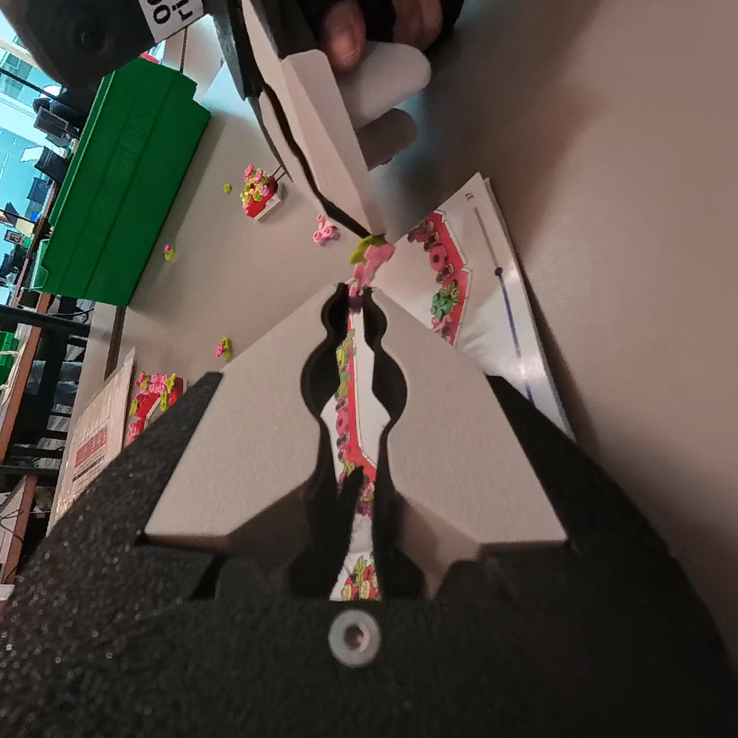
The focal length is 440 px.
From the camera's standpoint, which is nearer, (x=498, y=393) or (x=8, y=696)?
(x=8, y=696)

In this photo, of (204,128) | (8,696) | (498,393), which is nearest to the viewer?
(8,696)

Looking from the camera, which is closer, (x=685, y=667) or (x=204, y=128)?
(x=685, y=667)

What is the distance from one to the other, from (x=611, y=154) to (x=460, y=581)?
5.41 inches

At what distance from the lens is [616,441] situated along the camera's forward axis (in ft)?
0.39

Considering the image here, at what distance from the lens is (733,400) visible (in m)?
0.10

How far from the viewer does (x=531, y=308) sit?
145 millimetres

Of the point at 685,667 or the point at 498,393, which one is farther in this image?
the point at 498,393

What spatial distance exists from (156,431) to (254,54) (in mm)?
160

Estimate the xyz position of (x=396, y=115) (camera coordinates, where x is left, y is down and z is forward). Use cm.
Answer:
(-1.2, -11.5, 18.8)

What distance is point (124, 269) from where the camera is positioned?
0.52 meters

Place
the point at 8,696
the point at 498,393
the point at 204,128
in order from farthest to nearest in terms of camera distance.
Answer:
the point at 204,128
the point at 498,393
the point at 8,696

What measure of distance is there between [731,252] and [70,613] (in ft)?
0.49

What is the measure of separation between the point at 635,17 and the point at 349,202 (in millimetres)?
112

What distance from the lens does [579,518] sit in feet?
0.23

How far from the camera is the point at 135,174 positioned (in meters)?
0.47

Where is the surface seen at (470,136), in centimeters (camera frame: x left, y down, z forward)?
(-4.3, -10.0, 18.1)

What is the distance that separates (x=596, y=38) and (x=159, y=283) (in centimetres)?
44.6

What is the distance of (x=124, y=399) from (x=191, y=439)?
42.1 centimetres

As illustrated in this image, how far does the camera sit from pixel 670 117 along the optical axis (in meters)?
0.13

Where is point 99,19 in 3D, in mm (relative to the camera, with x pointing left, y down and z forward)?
(115, -149, 169)

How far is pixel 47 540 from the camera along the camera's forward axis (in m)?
0.06

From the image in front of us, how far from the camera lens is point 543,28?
16.6cm
